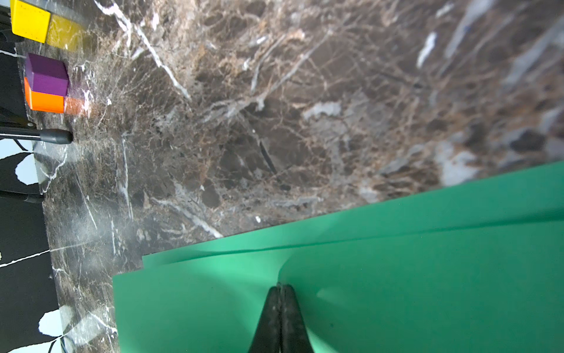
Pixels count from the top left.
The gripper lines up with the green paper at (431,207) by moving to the right.
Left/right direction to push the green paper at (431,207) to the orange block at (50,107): left.
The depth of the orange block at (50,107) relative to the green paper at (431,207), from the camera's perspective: farther.
